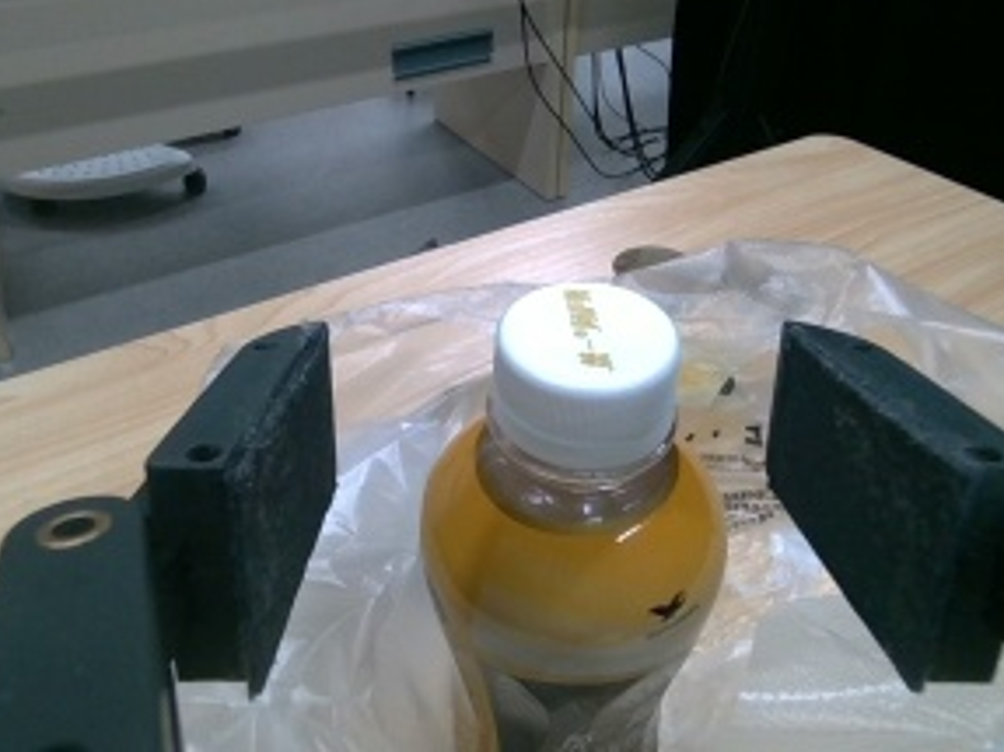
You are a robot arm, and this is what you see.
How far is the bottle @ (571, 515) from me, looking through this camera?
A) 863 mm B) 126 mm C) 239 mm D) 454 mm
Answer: B) 126 mm
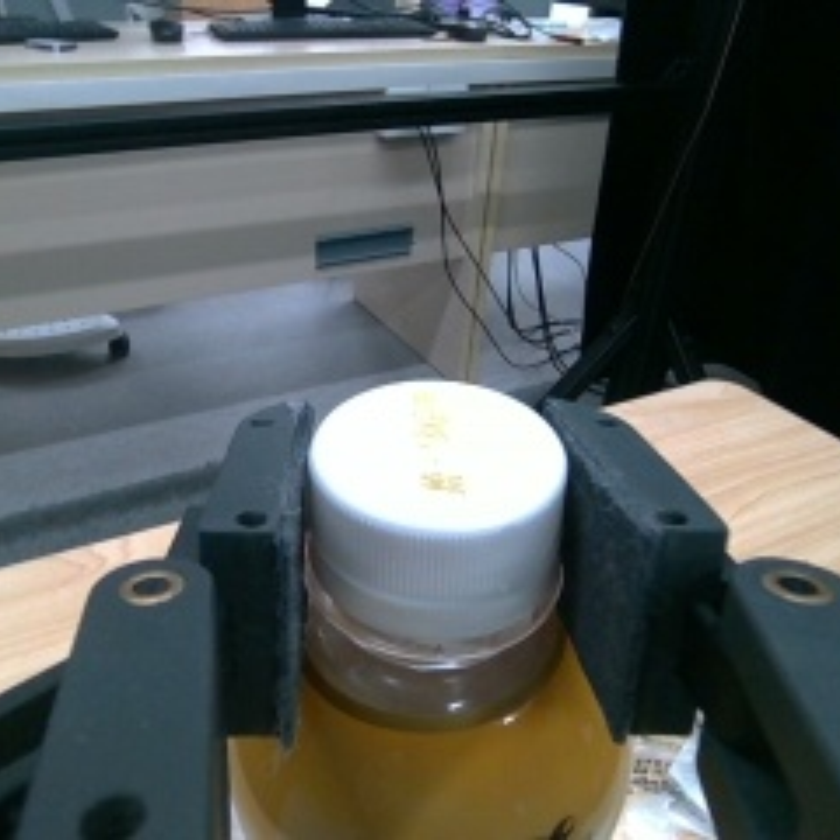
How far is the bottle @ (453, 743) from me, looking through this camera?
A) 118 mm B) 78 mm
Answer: B) 78 mm
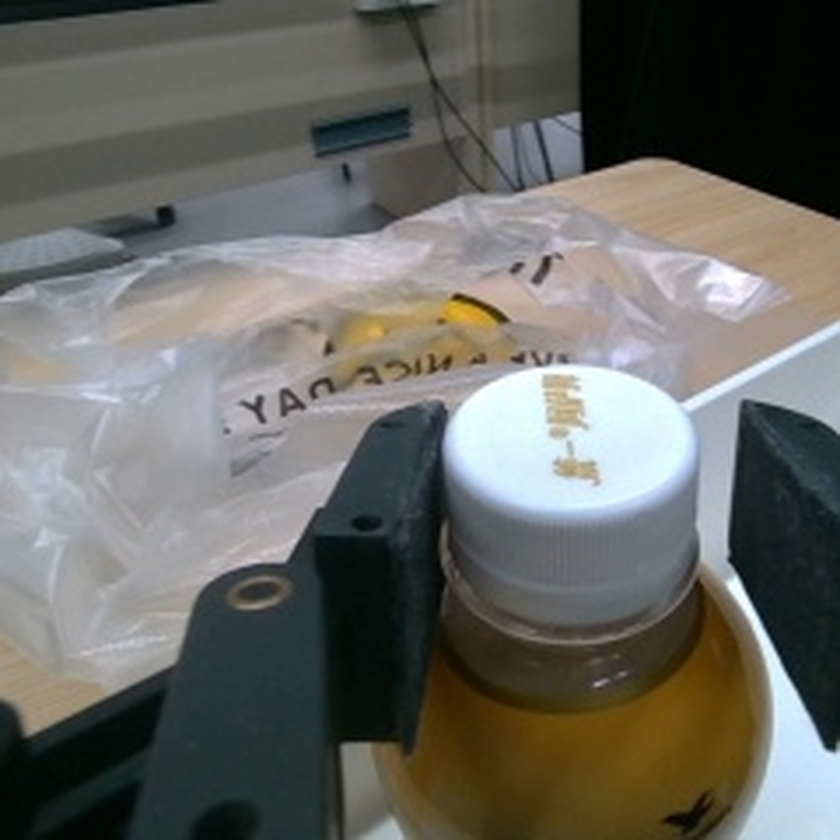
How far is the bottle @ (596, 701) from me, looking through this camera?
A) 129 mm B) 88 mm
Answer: B) 88 mm
